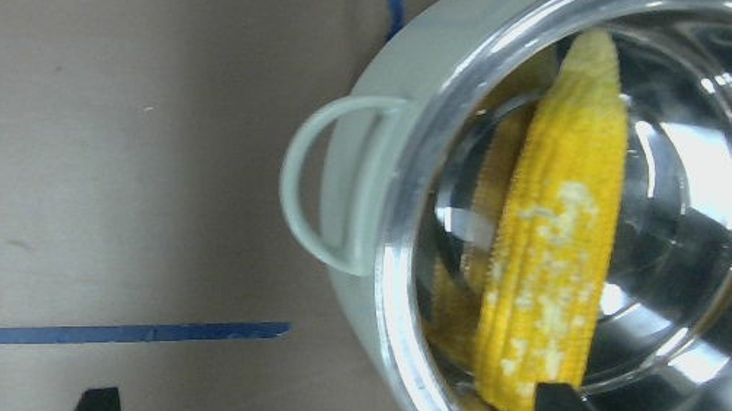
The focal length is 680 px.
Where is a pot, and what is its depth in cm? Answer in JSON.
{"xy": [419, 112], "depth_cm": 24.8}
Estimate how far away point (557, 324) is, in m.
0.313
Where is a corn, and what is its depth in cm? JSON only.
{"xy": [551, 249], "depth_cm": 30.5}
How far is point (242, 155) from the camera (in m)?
0.385
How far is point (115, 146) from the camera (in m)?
0.379
